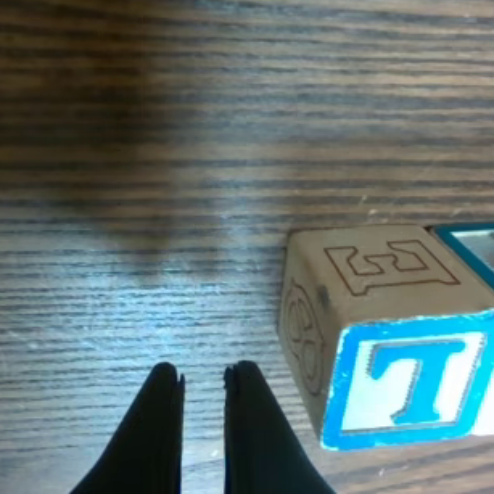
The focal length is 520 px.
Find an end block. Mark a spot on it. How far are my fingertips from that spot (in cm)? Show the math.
Where the fingertips would meet: at (191, 390), depth ≈ 9.5 cm
End block: at (390, 324), depth ≈ 8.5 cm
Forward = object depth - fingertip depth = 8.5 - 9.5 = -1.0 cm
Right of the fingertips ≈ 3.2 cm
Down from the fingertips ≈ -1.4 cm
Straight-line distance = sqrt(forward^2 + right^2 + down^2) = sqrt((-1.0)^2 + 3.2^2 + (-1.4)^2) = 3.6 cm
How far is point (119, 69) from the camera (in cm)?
8.9
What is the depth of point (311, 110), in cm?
9.7
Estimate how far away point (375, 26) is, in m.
0.091
